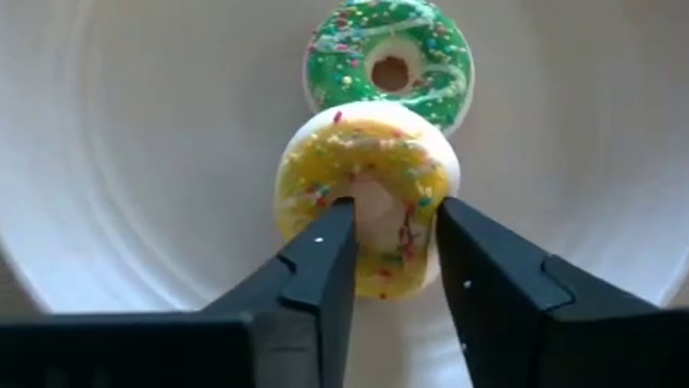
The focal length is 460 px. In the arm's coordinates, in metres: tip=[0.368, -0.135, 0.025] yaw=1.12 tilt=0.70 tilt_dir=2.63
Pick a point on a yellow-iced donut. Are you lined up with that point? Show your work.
Yellow-iced donut: at (366, 186)
Spot straight below the gripper: (399, 215)
Error right in the image ≈ -0.008 m
Error up in the image ≈ 0.004 m
Image right, in the arm's axes = (cos(yaw), sin(yaw)) = (cos(1.12), sin(1.12)) = (0.436, 0.900)
Image up, in the arm's axes = (-sin(yaw), cos(yaw)) = (-0.900, 0.436)
Move = error right * image right + error up * image up = -0.008 * (0.436, 0.900) + 0.004 * (-0.900, 0.436) = (-0.007, -0.005) m
Target = tip + move = (0.368, -0.135) + (-0.007, -0.005) = (0.361, -0.140) m
Distance to move = sqrt((-0.007)^2 + (-0.005)^2) = 0.009 m
Lined up (within 0.02 m)? 0.009 < 0.02, so yes
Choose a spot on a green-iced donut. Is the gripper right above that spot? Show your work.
Green-iced donut: at (391, 59)
Spot straight below the gripper: (399, 215)
Error right in the image ≈ 0.001 m
Error up in the image ≈ 0.046 m
Image right, in the arm's axes = (cos(yaw), sin(yaw)) = (cos(1.12), sin(1.12)) = (0.436, 0.900)
Image up, in the arm's axes = (-sin(yaw), cos(yaw)) = (-0.900, 0.436)
Move = error right * image right + error up * image up = 0.001 * (0.436, 0.900) + 0.046 * (-0.900, 0.436) = (-0.041, 0.021) m
Target = tip + move = (0.368, -0.135) + (-0.041, 0.021) = (0.327, -0.114) m
Distance to move = sqrt((-0.041)^2 + 0.021^2) = 0.046 m
Lined up (within 0.02 m)? 0.046 >= 0.02, so no
